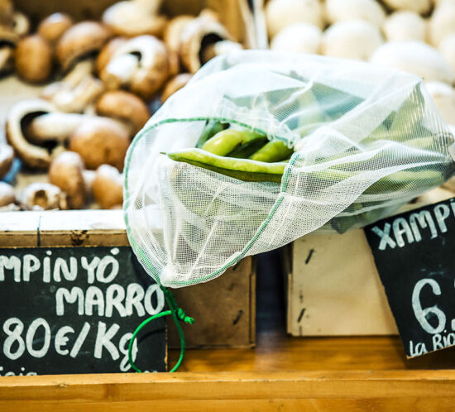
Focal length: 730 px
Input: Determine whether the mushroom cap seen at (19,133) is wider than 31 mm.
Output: yes
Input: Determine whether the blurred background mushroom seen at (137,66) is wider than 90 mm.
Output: no
